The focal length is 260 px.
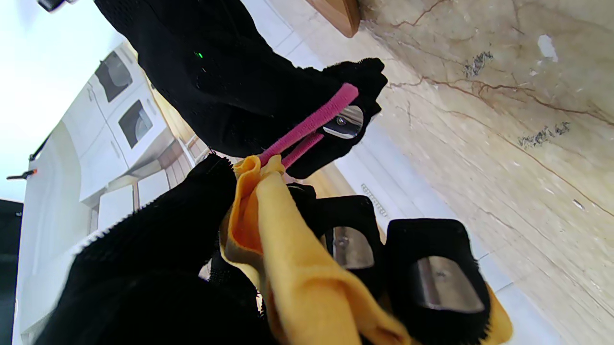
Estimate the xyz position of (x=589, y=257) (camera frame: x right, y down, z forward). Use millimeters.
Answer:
(195, 51, 173)

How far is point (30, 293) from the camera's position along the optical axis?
32.06 inches

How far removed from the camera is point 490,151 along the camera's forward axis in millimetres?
203

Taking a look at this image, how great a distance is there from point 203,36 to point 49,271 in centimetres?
108.6

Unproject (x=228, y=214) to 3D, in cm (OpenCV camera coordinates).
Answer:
(-2.3, 1.1, 8.3)

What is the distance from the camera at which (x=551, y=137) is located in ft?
0.450

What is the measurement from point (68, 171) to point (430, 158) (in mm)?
1186

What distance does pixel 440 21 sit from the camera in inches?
6.25

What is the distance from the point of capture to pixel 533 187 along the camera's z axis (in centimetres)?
18.2

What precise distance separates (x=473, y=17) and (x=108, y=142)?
1073 millimetres

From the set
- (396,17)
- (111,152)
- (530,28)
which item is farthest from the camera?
(111,152)

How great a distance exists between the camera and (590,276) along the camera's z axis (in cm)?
18.6

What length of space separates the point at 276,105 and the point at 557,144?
14.9 centimetres

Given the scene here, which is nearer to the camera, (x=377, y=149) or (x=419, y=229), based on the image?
(x=419, y=229)

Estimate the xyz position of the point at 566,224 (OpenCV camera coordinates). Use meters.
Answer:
(0.180, 0.029, 0.174)

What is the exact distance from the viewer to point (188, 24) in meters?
0.105

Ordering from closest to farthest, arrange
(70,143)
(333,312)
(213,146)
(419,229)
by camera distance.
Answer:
1. (333,312)
2. (419,229)
3. (213,146)
4. (70,143)

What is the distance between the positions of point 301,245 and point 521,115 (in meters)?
0.160

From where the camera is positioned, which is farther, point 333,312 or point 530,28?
point 530,28

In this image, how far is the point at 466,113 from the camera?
0.200m

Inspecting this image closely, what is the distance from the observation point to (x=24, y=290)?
0.836 metres

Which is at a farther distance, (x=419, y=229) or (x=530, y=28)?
(x=530, y=28)

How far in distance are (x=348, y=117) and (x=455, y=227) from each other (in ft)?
0.193
